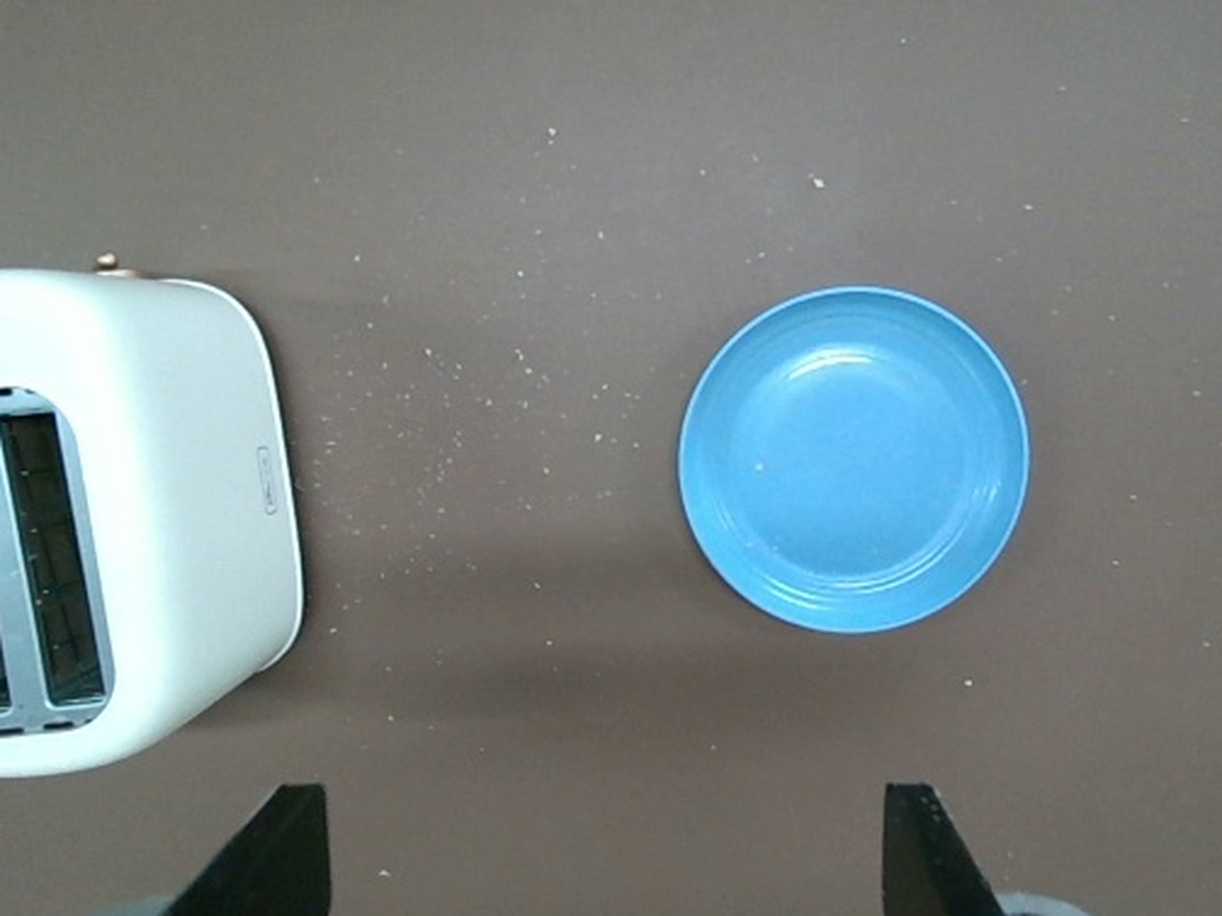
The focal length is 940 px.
In reality, the blue plate is 8 inches wide.
Looking through the camera, the blue plate is about 22 inches away.
